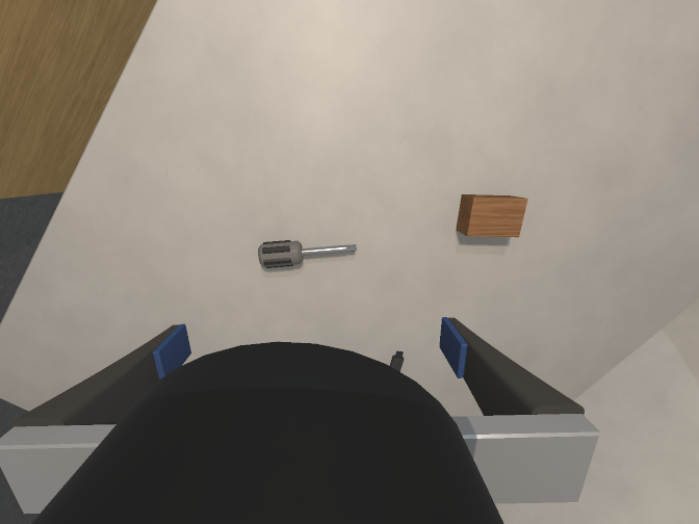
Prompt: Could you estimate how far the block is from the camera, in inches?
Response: Maybe 11.5 inches.

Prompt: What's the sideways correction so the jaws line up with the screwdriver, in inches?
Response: Best guess: 1.3 inches left.

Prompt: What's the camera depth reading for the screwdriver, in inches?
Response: The camera is 11.8 inches from the screwdriver.

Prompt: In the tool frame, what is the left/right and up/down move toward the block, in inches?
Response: Jog 6.0 inches right and 0.8 inches up.

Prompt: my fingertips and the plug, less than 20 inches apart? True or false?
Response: True.

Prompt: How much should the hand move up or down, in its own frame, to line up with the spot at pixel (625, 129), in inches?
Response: 3.8 inches up.

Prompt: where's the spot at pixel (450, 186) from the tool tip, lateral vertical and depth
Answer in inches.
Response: That's 4.7 inches right, 1.8 inches up and 8.3 inches forward.

